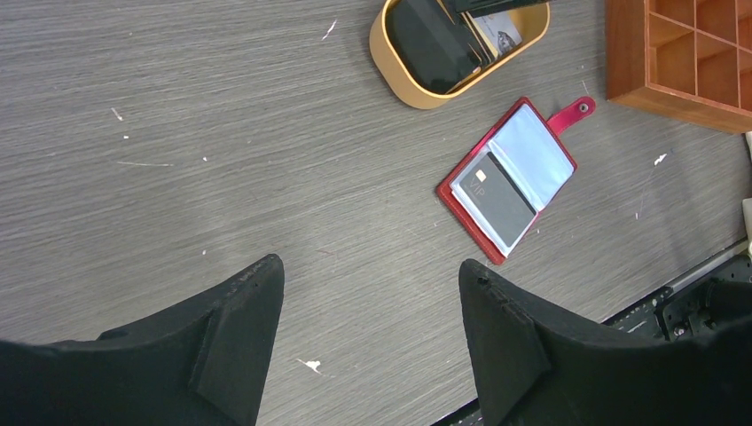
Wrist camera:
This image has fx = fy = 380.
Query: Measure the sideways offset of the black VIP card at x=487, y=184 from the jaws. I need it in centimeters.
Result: 11.3 cm to the right.
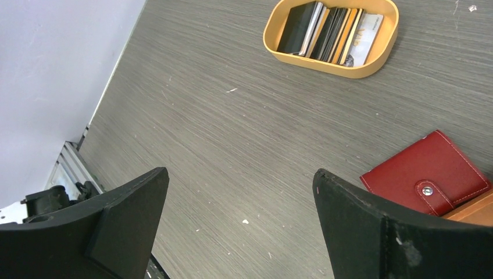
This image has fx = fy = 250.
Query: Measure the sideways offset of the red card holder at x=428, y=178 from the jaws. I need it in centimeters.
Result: 21.3 cm to the right.
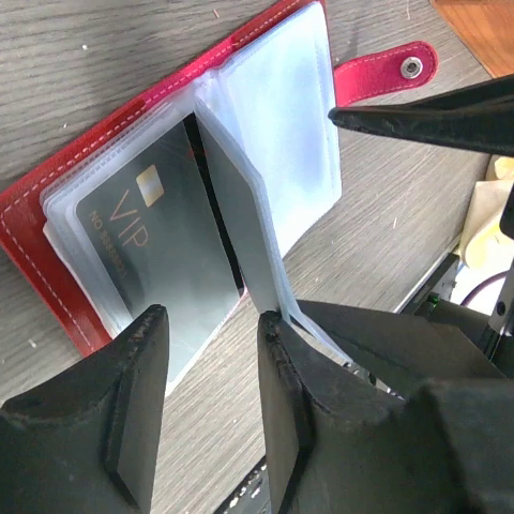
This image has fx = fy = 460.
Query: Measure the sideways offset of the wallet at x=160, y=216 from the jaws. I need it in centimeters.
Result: 1.6 cm to the left.
